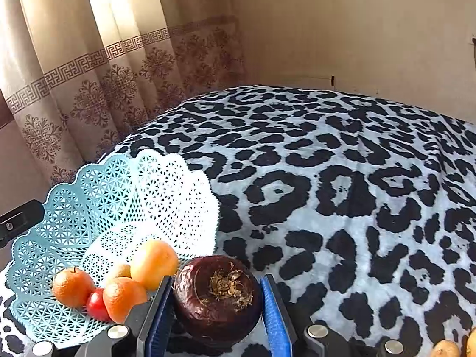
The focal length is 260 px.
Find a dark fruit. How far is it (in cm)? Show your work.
Pixel: (219, 298)
Endpoints: (183, 326), (250, 272)
Apparent size = sqrt((250 - 183)**2 + (326 - 272)**2) = 86 px
True size ~ 3.8 cm
Depth = focal length * true size / apparent size = 260 * 3.8 / 86 = 11.5 cm
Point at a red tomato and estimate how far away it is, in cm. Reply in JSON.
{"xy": [96, 309], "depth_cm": 19.2}
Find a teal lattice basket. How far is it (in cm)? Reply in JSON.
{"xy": [119, 202], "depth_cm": 28.8}
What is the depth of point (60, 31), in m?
0.450
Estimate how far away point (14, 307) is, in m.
0.164
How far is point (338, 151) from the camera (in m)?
0.302
